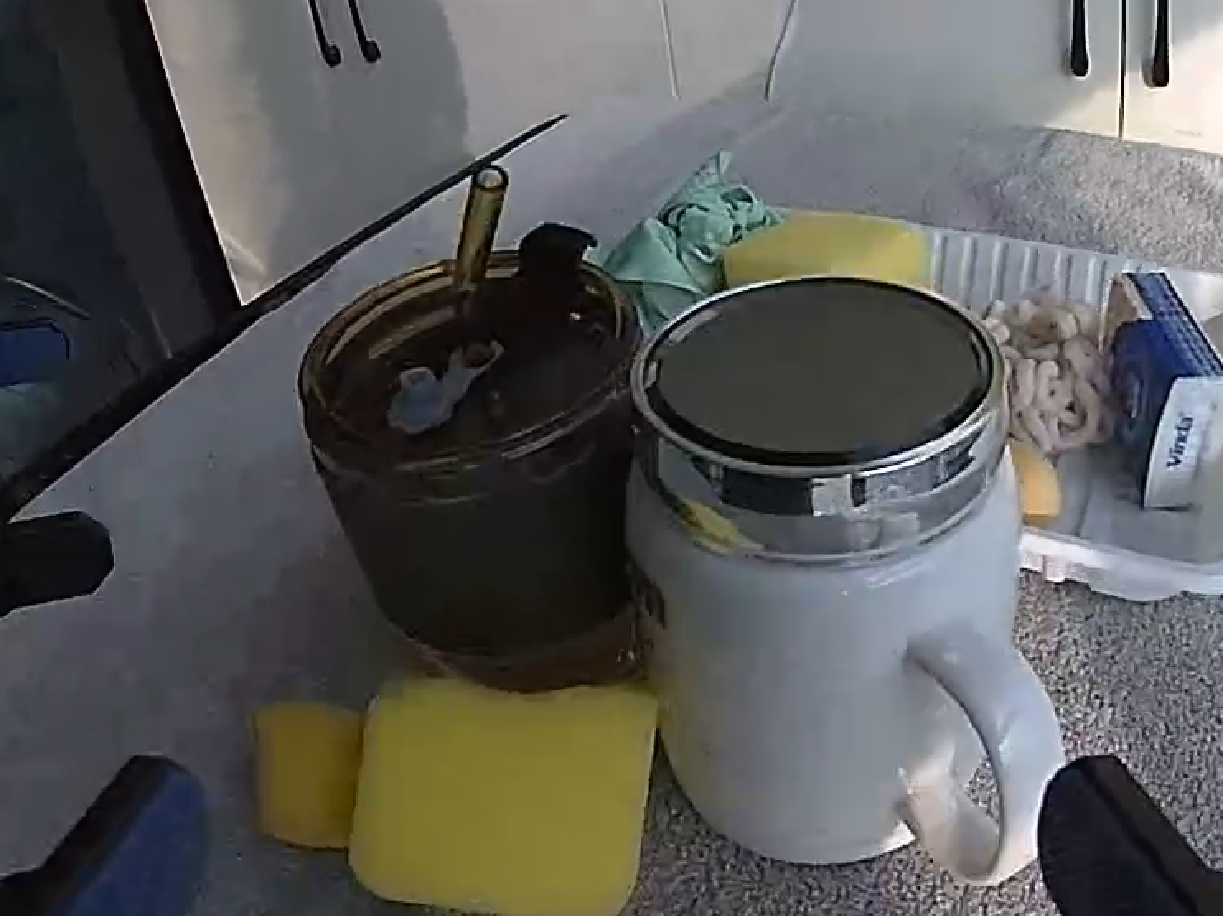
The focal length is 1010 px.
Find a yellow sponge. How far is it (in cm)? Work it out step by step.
Position in the image: (493, 799)
Edge pixels: (360, 777), (644, 811)
Size in the image = √((644 − 360)² + (811 − 777)²) = 286 px
Actual size ≈ 6.5 cm
Distance from the camera = focal length × actual size ÷ size in the image = 1010 × 6.5 ÷ 286 = 23.0 cm
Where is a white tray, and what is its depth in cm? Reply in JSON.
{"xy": [1124, 554], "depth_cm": 26.0}
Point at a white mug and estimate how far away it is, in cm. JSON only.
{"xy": [831, 696], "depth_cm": 19.5}
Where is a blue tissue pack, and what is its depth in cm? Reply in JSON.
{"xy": [1171, 383], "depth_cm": 28.3}
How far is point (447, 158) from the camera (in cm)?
103.5
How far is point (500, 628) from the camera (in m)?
0.250
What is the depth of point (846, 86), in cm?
76.4
